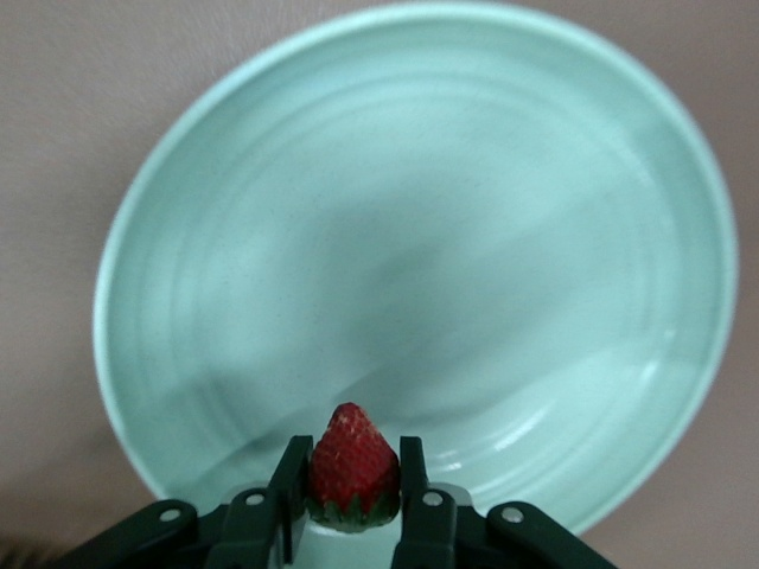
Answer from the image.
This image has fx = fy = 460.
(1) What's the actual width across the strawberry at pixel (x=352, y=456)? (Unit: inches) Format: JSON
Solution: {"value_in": 1.1}
